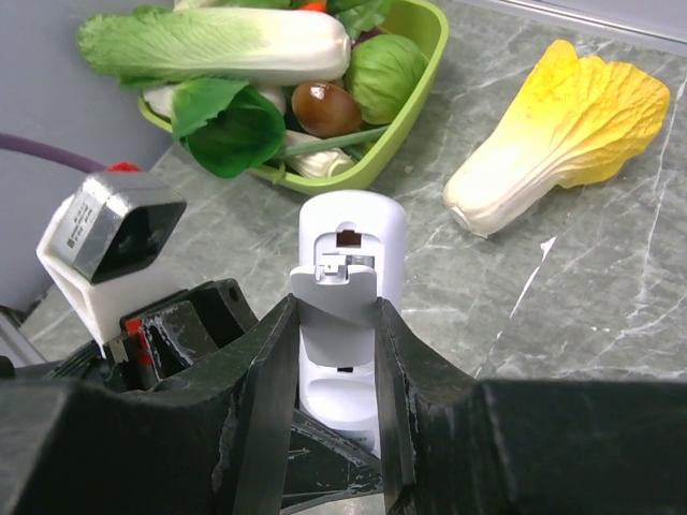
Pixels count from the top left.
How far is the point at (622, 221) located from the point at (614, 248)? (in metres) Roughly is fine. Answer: Estimated: 0.03 metres.
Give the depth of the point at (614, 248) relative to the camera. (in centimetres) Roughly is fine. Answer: Close to 41 centimetres.
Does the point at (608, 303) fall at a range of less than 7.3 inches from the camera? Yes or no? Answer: No
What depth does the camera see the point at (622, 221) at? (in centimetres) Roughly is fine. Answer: 42 centimetres.
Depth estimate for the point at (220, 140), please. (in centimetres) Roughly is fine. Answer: The depth is 45 centimetres.
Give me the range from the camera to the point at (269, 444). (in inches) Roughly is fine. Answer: About 3 inches from the camera.
